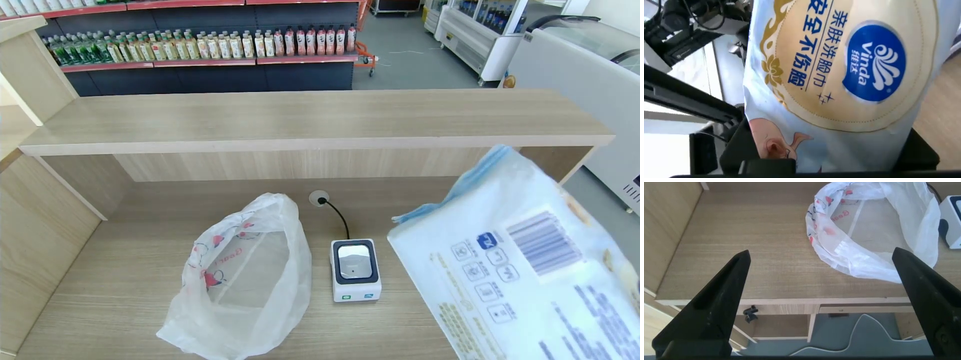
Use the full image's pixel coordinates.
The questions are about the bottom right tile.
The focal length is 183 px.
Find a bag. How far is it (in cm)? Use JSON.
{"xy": [877, 220], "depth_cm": 45.0}
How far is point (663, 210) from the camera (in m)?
0.349
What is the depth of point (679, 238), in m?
0.397
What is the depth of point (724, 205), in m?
0.459
